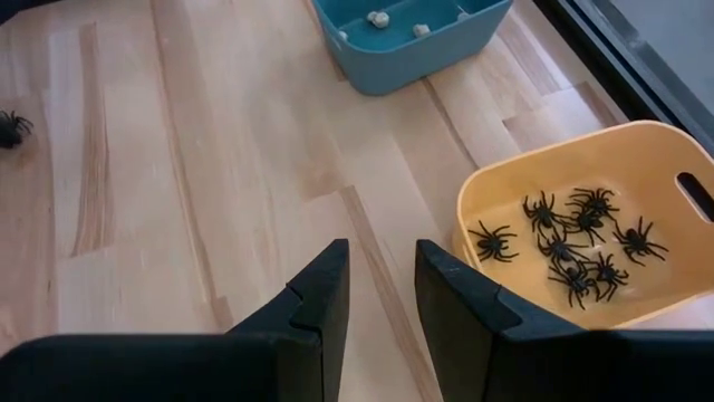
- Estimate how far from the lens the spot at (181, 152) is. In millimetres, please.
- 288 mm.
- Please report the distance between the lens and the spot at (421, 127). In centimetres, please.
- 29.1 cm.
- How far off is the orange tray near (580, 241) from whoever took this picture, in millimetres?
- 245 mm.
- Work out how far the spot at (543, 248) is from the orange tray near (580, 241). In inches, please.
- 1.1 in.
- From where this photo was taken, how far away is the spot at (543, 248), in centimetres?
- 24.3 cm.
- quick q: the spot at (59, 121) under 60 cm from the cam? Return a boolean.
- True
